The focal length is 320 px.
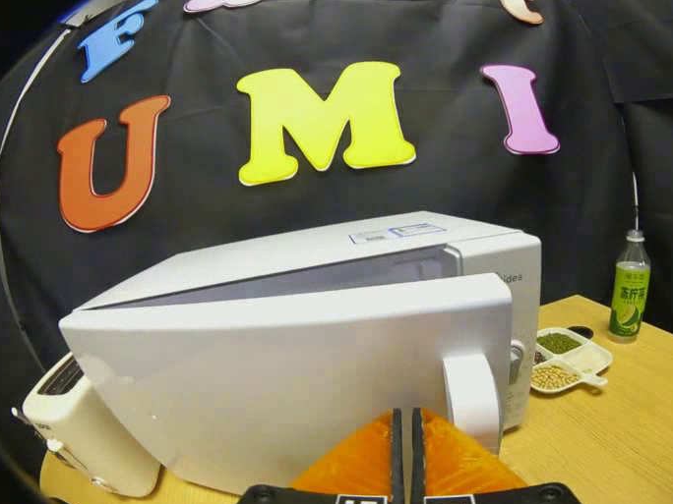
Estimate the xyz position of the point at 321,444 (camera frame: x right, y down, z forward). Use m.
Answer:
(-0.015, 0.116, 0.141)

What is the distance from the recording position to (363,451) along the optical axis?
0.311ft

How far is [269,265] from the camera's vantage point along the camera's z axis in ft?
0.735

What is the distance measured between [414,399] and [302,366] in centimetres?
5.6

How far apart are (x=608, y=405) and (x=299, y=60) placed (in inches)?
32.63

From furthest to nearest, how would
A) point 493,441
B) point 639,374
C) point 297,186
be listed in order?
1. point 297,186
2. point 639,374
3. point 493,441

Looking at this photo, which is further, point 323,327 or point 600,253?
point 600,253

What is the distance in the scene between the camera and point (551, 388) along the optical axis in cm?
27.5

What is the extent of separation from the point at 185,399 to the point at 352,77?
2.117ft

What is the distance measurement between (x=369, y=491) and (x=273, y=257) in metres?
0.206

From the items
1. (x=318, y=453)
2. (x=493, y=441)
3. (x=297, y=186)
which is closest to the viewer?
(x=493, y=441)

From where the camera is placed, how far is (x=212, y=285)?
195 mm

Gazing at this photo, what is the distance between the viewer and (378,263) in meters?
0.209

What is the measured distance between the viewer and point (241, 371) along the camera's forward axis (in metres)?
0.136

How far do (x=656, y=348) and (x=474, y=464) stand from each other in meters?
0.479

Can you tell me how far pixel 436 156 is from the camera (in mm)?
576

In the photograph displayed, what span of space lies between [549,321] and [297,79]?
2.329 feet

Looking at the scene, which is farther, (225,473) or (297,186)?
(297,186)

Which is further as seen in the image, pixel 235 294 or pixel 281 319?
pixel 235 294

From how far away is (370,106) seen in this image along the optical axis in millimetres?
560

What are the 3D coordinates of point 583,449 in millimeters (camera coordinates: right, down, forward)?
(229, 223, 175)

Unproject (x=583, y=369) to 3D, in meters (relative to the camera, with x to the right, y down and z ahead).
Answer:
(0.311, 0.172, 0.283)

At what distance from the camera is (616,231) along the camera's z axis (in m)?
0.595
